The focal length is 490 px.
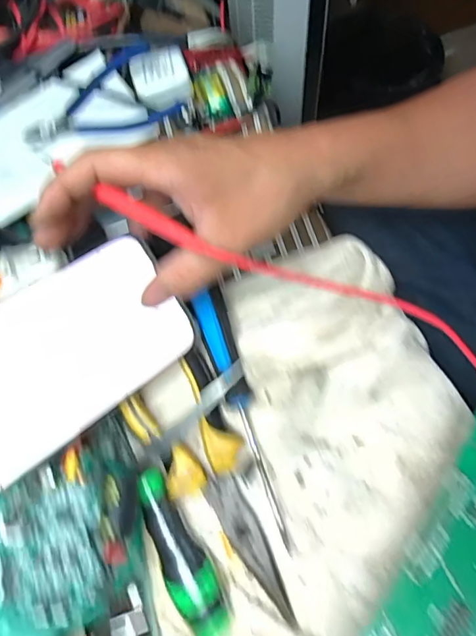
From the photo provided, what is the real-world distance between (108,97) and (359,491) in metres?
0.304

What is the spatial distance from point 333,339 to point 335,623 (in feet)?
0.461

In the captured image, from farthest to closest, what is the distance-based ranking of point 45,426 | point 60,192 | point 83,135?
point 83,135 → point 45,426 → point 60,192

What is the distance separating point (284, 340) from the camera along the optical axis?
12.23 inches

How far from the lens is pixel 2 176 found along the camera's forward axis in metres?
0.349

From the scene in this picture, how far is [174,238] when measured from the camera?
0.828 ft

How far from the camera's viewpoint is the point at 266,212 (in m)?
0.257

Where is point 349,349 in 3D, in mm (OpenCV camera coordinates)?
(69, 14, 312)

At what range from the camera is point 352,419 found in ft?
1.011

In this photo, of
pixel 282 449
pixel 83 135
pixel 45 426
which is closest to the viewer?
pixel 45 426

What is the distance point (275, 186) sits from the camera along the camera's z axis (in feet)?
0.840

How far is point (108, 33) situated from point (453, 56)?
3.958 ft

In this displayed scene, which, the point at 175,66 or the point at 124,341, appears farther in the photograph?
the point at 175,66

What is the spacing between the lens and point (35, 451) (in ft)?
0.899

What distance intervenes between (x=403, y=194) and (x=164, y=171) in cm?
17.0

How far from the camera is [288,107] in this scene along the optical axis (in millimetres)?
708

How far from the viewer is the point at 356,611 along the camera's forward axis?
0.293 meters

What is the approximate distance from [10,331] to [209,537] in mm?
154

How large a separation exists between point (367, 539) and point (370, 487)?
0.080 feet

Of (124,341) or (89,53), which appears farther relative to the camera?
(89,53)

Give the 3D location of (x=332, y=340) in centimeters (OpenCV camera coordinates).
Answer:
(5.8, 0.9, 31.2)

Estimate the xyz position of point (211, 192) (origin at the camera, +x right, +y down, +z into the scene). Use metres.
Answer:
(-0.014, -0.068, 0.248)
